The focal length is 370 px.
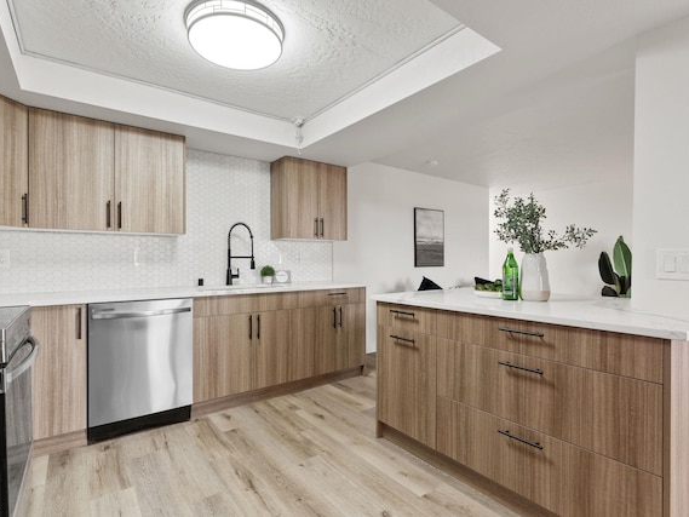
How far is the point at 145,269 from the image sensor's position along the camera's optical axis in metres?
3.19

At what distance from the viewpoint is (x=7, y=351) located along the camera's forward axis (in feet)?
4.99

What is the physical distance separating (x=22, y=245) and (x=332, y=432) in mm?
2574

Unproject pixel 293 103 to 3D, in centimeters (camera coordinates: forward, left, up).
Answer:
(297, 40, 123)

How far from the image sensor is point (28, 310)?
2123 millimetres

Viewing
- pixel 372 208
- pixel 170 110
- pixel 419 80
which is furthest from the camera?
pixel 372 208

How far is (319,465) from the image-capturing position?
2.20m

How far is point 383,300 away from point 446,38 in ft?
5.18

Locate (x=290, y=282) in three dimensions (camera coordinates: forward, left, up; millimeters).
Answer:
(3882, 566, -252)

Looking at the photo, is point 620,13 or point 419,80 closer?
point 620,13

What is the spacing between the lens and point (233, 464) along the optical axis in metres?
2.22

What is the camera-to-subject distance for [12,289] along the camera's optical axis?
8.67 ft

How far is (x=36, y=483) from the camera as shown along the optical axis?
201cm

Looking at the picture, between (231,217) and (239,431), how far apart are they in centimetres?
195

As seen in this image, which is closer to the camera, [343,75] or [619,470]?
[619,470]

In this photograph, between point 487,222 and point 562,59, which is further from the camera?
point 487,222

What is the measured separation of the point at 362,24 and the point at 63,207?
2.30m

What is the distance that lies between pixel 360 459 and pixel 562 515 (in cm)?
108

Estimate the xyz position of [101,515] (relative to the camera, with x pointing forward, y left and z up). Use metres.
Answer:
(1.77, 1.15, -1.22)

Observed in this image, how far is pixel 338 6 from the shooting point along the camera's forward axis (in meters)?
1.86

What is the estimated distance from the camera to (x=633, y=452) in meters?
1.35

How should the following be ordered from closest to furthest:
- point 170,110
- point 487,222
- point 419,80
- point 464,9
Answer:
1. point 464,9
2. point 419,80
3. point 170,110
4. point 487,222

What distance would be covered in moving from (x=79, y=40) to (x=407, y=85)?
6.31ft
